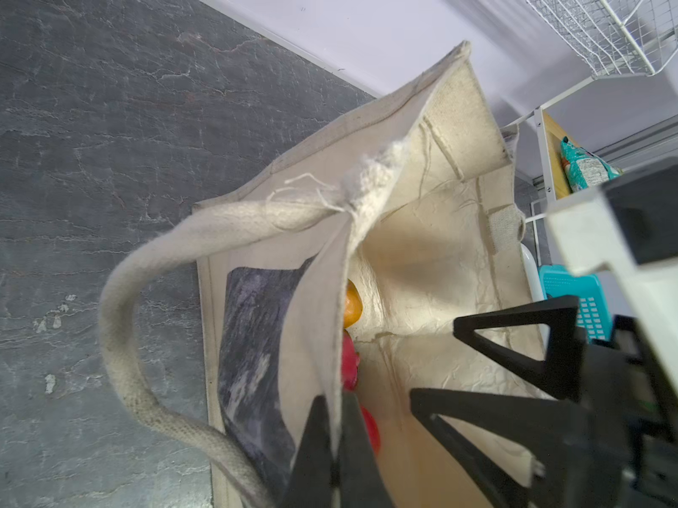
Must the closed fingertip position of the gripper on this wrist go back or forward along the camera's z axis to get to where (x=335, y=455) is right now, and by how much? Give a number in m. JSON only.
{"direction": "back", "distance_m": 0.025}

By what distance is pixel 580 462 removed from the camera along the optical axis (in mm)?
104

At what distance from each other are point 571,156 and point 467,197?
0.38 meters

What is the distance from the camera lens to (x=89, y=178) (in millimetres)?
281

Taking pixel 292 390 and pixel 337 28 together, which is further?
pixel 337 28

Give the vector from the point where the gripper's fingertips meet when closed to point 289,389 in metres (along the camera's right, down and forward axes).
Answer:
(-0.014, -0.004, 0.010)

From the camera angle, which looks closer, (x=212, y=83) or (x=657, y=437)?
(x=657, y=437)

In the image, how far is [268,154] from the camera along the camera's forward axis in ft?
1.30

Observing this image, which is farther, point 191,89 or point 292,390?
point 191,89

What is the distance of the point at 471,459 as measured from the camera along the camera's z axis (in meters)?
0.14

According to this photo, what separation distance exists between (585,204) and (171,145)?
1.252 ft

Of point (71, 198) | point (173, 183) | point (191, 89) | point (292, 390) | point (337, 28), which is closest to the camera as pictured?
point (292, 390)

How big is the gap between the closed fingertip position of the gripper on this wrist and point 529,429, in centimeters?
8.3

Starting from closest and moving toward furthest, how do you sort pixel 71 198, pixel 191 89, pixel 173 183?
pixel 71 198
pixel 173 183
pixel 191 89

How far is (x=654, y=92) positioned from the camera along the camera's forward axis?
1.970 feet

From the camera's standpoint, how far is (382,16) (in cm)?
45.8

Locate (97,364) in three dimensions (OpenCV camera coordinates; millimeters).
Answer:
(-221, 95, 253)

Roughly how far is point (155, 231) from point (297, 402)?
0.933 feet

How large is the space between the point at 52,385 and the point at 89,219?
0.469 ft

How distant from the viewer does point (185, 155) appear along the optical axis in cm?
33.7

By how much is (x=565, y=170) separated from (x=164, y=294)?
0.64 meters

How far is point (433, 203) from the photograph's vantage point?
274 millimetres

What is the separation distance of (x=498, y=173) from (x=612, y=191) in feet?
0.45

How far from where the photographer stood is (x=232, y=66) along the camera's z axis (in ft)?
1.32

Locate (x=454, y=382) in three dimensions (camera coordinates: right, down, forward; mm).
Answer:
(113, 119, 288)

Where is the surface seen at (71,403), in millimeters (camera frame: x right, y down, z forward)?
(-232, 121, 239)

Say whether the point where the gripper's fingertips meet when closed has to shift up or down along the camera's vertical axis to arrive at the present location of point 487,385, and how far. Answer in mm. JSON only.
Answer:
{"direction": "down", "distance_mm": 65}
